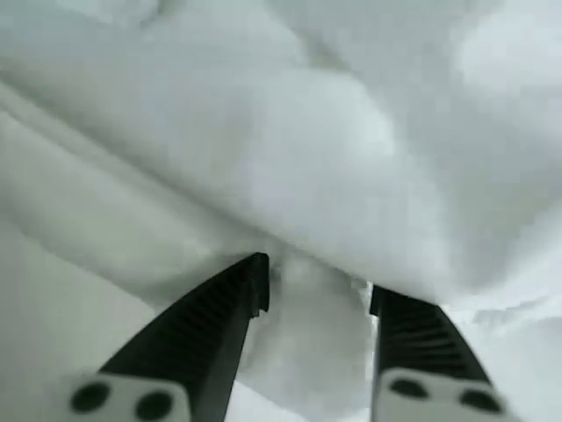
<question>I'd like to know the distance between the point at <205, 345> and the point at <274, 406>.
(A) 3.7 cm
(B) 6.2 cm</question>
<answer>B</answer>
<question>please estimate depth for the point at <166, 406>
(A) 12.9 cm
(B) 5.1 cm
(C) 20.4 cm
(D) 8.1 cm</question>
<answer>D</answer>
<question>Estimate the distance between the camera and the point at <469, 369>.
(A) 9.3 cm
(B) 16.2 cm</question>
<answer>A</answer>
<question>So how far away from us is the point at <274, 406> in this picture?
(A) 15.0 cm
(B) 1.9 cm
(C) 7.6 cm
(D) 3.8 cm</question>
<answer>A</answer>
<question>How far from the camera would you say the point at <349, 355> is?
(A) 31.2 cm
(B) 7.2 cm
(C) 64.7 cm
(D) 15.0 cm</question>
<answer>D</answer>
